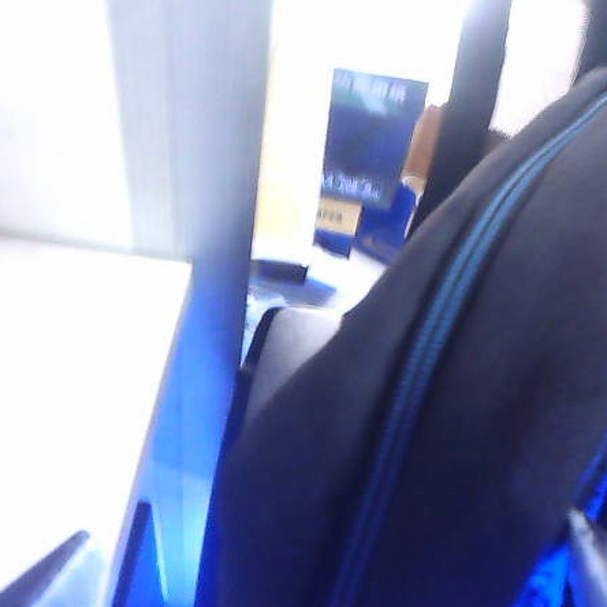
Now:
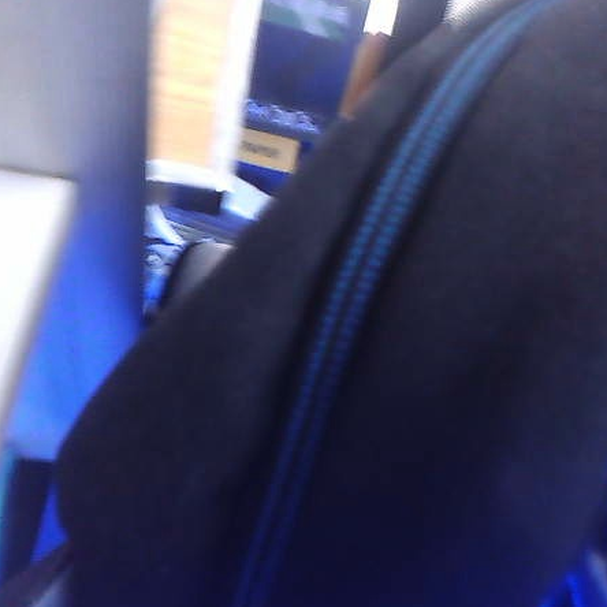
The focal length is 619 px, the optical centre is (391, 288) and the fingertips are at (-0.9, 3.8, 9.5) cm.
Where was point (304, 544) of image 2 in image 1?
[393, 535]
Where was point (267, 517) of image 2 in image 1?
[367, 515]
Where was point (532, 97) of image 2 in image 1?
[543, 228]
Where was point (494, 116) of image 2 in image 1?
[516, 244]
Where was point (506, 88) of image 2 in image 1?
[526, 221]
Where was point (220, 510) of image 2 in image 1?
[335, 510]
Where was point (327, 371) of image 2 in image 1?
[404, 418]
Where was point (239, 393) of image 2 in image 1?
[345, 431]
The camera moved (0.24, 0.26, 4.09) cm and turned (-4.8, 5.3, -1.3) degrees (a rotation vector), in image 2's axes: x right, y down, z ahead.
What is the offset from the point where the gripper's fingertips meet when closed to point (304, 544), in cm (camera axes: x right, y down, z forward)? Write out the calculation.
In image 1: (393, 535)
Lens distortion: small
Without the rotation = (393, 535) rotated by (4.8, -5.3, 1.3) degrees = (331, 477)
Disparity in y = 477 - 544 = -67 px
Pixels from centre = 477 - 288 = 189 px
Depth = (focal length × move down - pixels from centre × move ahead) / disparity = (619 × 0.26 - 189 × 4.09) / (-67) = (160.94 - 773.01) / (-67) = -612.07 / (-67) = 9.1 cm
Right of the camera = (x - centre x) × depth / focal length = (304 - 391) × 9.1 / 619 = -1.3 cm
Down from the camera = (y - centre y) × depth / focal length = (544 - 288) × 9.1 / 619 = 3.8 cm
Offset = (right, down, depth) - fingertips = (-1.3, 3.8, 9.1) - (-0.9, 3.8, 9.5) = (-0.4, 0.0, -0.4) cm
Between the fingers? yes
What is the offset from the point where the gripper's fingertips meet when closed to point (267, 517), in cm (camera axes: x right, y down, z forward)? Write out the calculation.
In image 1: (367, 515)
Lens distortion: small
Without the rotation = (367, 515) rotated by (4.8, -5.3, 1.3) degrees = (306, 458)
Disparity in y = 458 - 517 = -59 px
Pixels from centre = 458 - 288 = 170 px
Depth = (focal length × move down - pixels from centre × move ahead) / disparity = (619 × 0.26 - 170 × 4.09) / (-59) = (160.94 - 695.3) / (-59) = -534.36 / (-59) = 9.1 cm
Right of the camera = (x - centre x) × depth / focal length = (267 - 391) × 9.1 / 619 = -1.8 cm
Down from the camera = (y - centre y) × depth / focal length = (517 - 288) × 9.1 / 619 = 3.4 cm
Offset = (right, down, depth) - fingertips = (-1.8, 3.4, 9.1) - (-0.9, 3.8, 9.5) = (-0.9, -0.4, -0.4) cm
Between the fingers? yes
